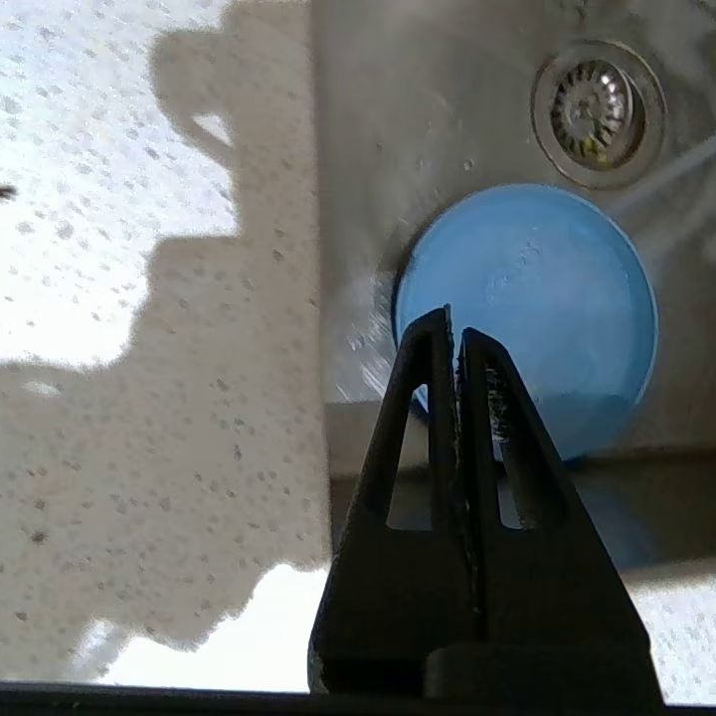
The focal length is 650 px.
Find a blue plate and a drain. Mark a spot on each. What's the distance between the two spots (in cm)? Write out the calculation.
Blue plate: at (523, 257), depth ≈ 47.0 cm
Drain: at (598, 90), depth ≈ 51.1 cm
Offset in the image plane ≈ 15.5 cm
Depth offset = 51.1 - 47.0 = 4.1 cm
Straight-line distance = sqrt(offset in the image plane^2 + depth offset^2) = sqrt(15.5^2 + 4.1^2) = 16.0 cm
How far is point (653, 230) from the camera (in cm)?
51.3
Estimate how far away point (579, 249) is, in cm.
47.6
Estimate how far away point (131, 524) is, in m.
0.217
